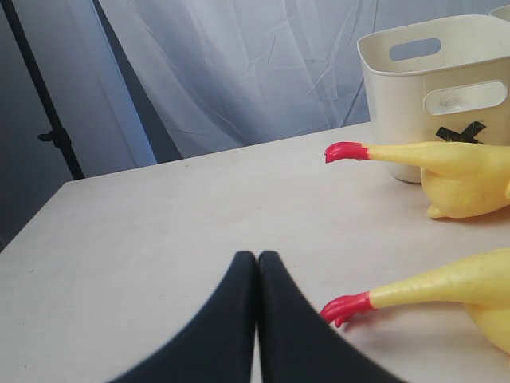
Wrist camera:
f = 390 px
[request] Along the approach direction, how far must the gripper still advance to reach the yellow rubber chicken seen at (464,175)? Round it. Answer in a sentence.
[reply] The axial distance from the jaws to the yellow rubber chicken seen at (464,175) is 0.25 metres.
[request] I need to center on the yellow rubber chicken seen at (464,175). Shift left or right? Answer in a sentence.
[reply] In the photo, the yellow rubber chicken seen at (464,175) is found to the right of the gripper.
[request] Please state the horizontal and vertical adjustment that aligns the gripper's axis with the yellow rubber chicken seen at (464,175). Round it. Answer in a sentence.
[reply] The alignment correction needed for the yellow rubber chicken seen at (464,175) in the end effector's frame is 0.20 metres to the right and 0.06 metres down.
